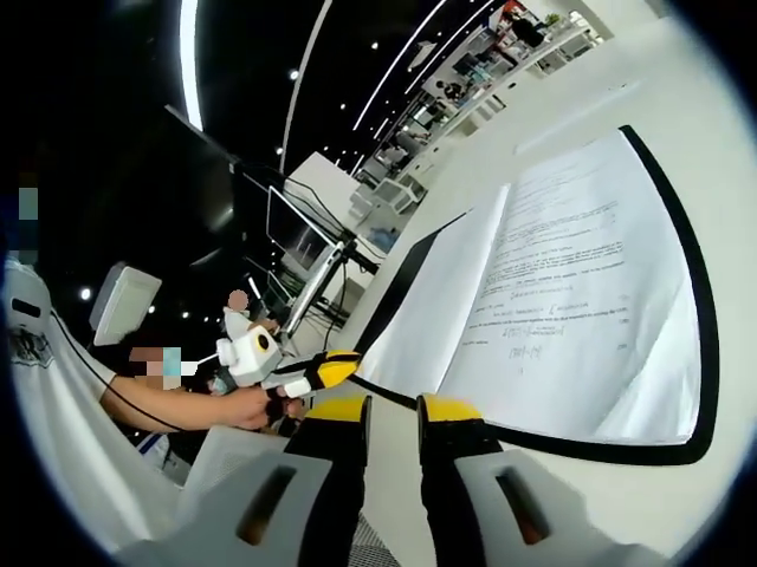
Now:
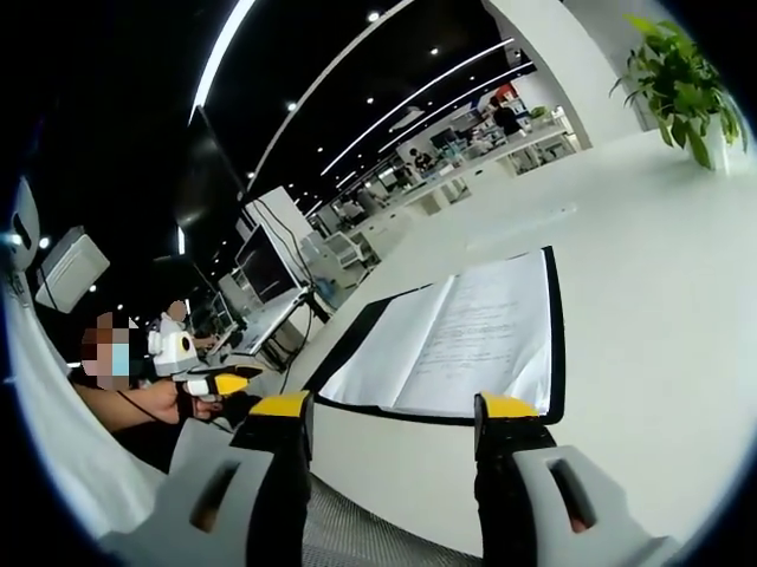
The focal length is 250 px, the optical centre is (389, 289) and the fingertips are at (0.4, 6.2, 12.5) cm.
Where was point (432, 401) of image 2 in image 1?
[493, 397]
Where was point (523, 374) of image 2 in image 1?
[657, 354]
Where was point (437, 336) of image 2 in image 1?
[493, 277]
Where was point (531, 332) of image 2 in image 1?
[657, 258]
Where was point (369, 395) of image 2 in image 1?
[406, 375]
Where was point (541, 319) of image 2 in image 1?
[665, 231]
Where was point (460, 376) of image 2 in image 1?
[538, 352]
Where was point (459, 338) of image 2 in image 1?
[529, 278]
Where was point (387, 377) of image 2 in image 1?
[427, 347]
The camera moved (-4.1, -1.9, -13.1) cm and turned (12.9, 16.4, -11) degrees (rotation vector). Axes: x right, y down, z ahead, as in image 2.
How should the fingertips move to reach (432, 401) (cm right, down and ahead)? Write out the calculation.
Same point in image 1: (493, 397)
Lens distortion: large, but it mostly cancels out here
Corrected for the turn = (493, 397) rotated by (-12.9, -16.4, 11) degrees = (396, 475)
Parallax in y = 475 - 401 = 74 px
Pixels from centre = 475 - 289 = 186 px
Depth = (focal length × move down - pixels from centre × move ahead) / parallax = (250 × (-1.9) - 186 × (-13.1)) / 74 = (-475 - (-2436.6)) / 74 = 1961.6 / 74 = 26.5 cm
Right of the camera ≈ 5.0 cm
Down from the camera ≈ 12.9 cm
Offset = (right, down, depth) - fingertips = (5.0, 12.9, 26.5) - (0.4, 6.2, 12.5) = (4.6, 6.7, 14.0) cm
Between the fingers? no
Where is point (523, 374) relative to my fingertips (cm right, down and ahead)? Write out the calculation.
Same point in image 1: (657, 354)
Lens distortion: too large to triangulate
Depth ≈ 20.7 cm
Right of the camera ≈ 13.0 cm
Down from the camera ≈ 8.3 cm
Offset = (right, down, depth) - fingertips = (13.0, 8.3, 20.7) - (0.4, 6.2, 12.5) = (12.6, 2.1, 8.2) cm
Between the fingers? no
